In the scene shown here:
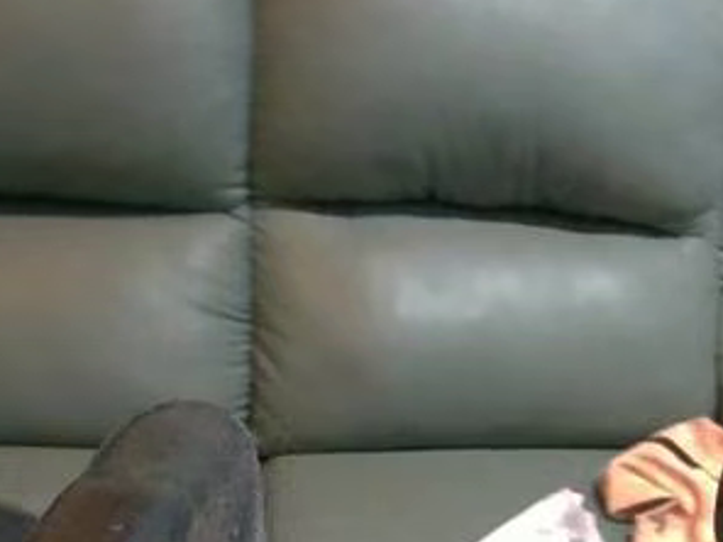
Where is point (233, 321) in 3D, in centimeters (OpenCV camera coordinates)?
(-12.8, 5.2, 99.9)

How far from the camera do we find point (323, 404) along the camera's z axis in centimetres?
97.7

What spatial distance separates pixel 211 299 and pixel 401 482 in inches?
10.37

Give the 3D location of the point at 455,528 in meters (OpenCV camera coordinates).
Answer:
(0.083, 0.230, 0.855)

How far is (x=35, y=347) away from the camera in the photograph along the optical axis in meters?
0.932

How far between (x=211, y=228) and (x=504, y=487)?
1.286 ft

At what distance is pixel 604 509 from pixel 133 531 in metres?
0.873

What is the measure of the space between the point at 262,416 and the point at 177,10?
1.305 ft

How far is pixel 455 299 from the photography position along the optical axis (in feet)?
3.302

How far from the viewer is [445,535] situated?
0.843 meters

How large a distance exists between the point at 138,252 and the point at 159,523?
3.073ft

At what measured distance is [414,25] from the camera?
991mm

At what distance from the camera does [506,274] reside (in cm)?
102.9

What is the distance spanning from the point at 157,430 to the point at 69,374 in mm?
881

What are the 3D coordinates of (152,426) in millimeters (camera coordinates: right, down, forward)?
(-20, 15, 96)

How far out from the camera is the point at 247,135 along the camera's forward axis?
101.3 centimetres

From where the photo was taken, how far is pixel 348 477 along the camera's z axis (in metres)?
0.928

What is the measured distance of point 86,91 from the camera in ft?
3.132
